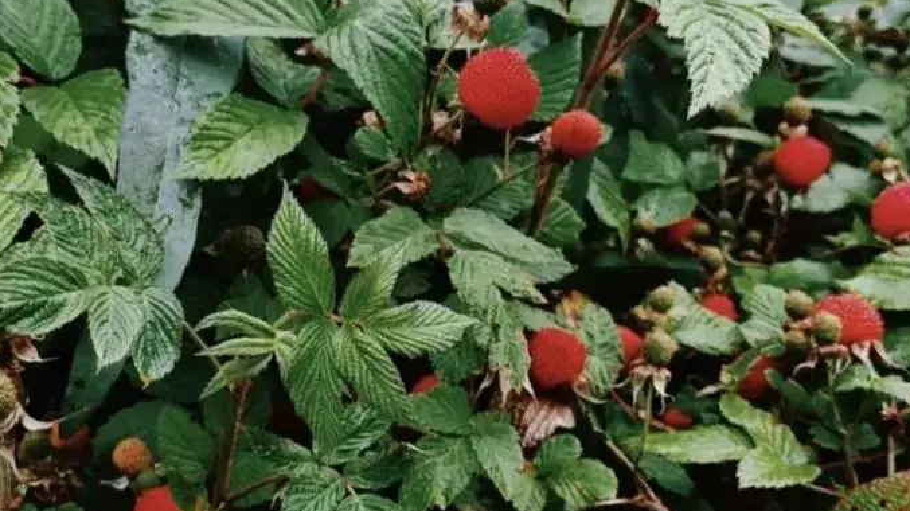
* **width across the ripe red raspberry at x=499, y=88 (centimeters):** 2
